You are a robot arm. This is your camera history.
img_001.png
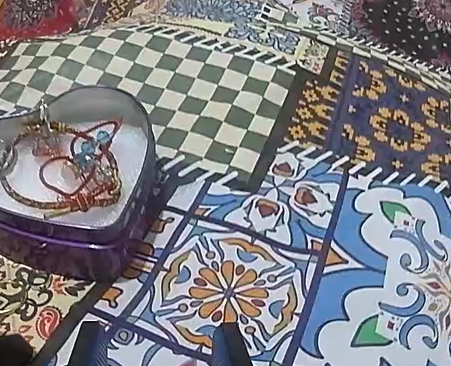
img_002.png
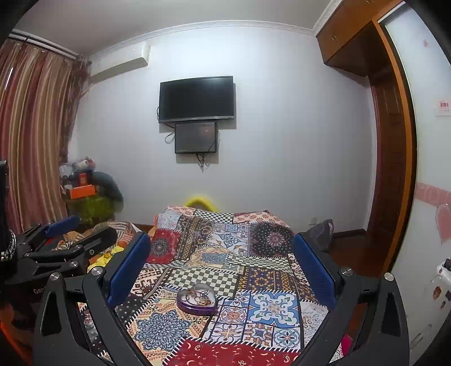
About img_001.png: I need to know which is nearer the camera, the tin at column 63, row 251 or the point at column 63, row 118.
The tin at column 63, row 251 is in front.
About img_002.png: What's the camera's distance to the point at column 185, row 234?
It's 85.4 centimeters away.
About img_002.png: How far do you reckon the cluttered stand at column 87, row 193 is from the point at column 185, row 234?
Around 124.5 centimeters.
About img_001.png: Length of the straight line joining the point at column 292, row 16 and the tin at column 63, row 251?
Somewhere around 34.0 centimeters.
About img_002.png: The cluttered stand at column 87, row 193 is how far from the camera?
Its depth is about 135.0 centimeters.
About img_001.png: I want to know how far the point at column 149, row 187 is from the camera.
The depth is 18.9 centimeters.
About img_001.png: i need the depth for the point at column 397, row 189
It's about 22.5 centimeters away.
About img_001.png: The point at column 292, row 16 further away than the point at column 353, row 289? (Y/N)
Y
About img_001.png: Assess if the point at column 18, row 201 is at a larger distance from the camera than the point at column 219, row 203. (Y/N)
N
